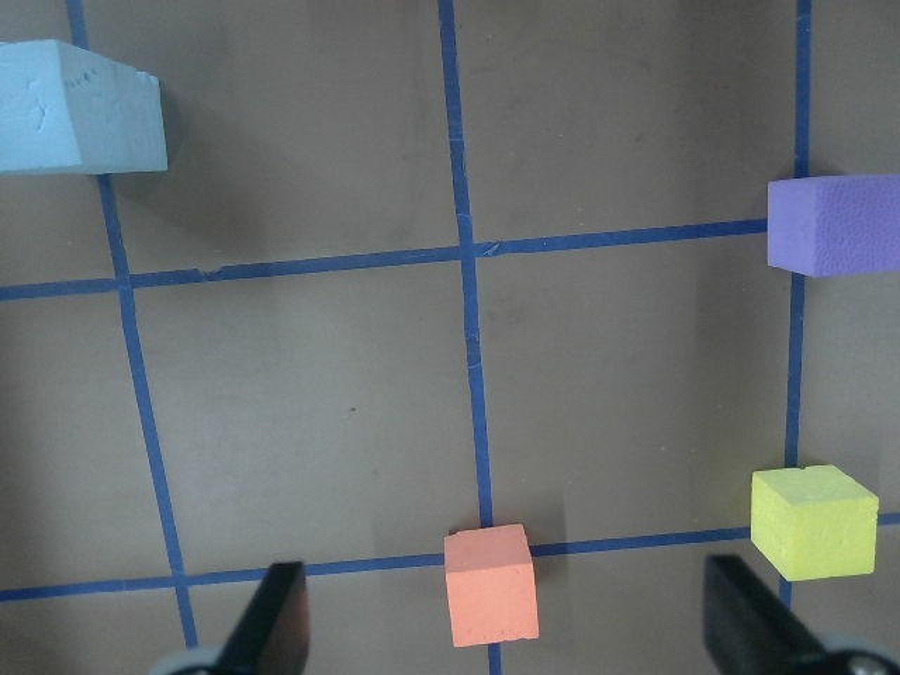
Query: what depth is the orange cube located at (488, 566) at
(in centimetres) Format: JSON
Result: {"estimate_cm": 45.3}
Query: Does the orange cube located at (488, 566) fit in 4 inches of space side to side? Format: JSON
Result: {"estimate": true}
